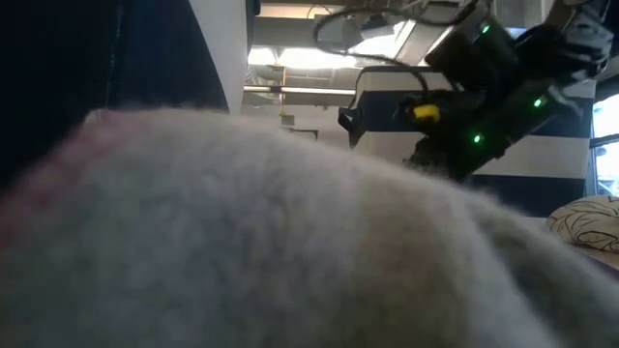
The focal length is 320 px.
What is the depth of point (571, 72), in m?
0.303
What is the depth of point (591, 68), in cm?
30.8
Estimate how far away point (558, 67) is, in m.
0.306
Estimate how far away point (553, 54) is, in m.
0.305
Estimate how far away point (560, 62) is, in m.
0.302
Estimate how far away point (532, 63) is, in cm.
32.8
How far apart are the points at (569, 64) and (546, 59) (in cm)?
1.9
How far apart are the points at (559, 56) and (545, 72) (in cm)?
1.9
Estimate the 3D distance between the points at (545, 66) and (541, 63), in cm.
0.6
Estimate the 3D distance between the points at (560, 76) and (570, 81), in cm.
1.1
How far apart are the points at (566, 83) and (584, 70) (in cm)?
1.7
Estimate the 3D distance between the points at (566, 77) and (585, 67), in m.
0.018
